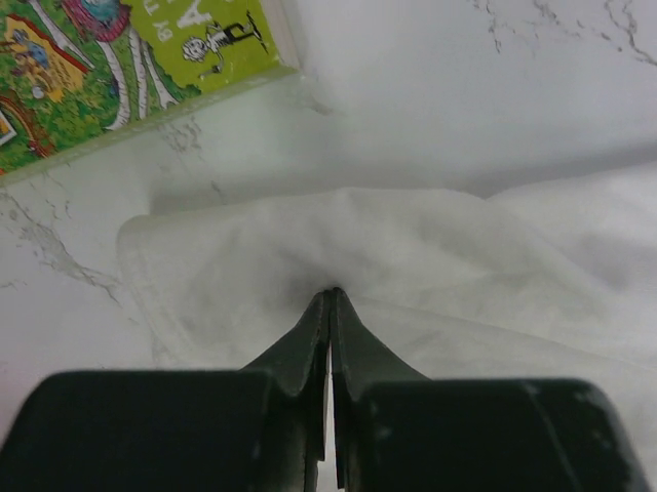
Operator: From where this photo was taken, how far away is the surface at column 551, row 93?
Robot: 12 centimetres.
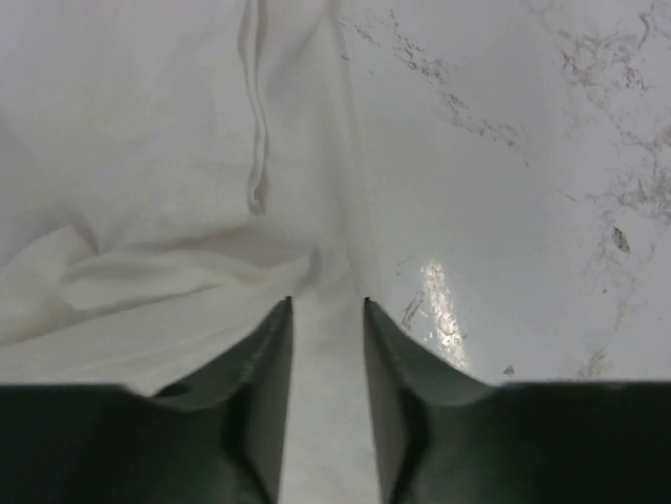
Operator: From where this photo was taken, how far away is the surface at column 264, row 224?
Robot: 20 centimetres.
